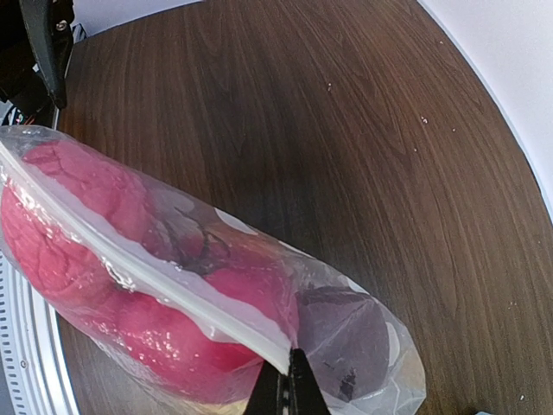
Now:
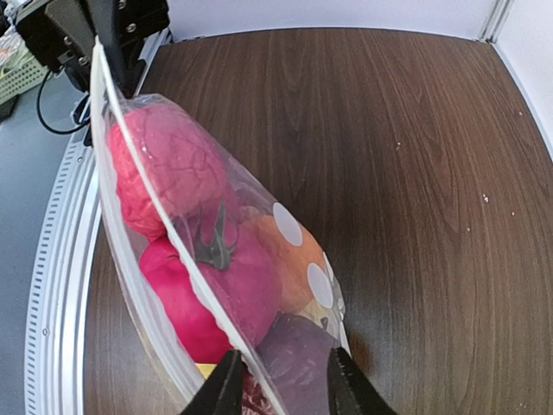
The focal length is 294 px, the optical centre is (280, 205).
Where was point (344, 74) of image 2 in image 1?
[263, 32]
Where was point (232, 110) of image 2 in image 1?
[160, 85]
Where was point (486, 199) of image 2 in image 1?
[424, 120]
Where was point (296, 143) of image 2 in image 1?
[229, 102]
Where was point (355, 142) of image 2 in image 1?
[287, 90]
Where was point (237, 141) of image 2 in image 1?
[170, 113]
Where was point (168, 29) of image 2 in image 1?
[80, 26]
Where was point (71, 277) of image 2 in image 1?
[34, 297]
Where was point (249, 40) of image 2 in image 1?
[164, 18]
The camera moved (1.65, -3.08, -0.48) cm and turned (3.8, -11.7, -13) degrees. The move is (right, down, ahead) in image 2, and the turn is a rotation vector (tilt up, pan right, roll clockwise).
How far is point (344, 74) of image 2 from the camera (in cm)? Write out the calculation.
In image 1: (263, 32)
Lens distortion: too large to triangulate
Depth ≈ 41.9 cm
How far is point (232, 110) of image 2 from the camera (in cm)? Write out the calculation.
In image 1: (160, 85)
Lens distortion: too large to triangulate
Depth ≈ 40.7 cm
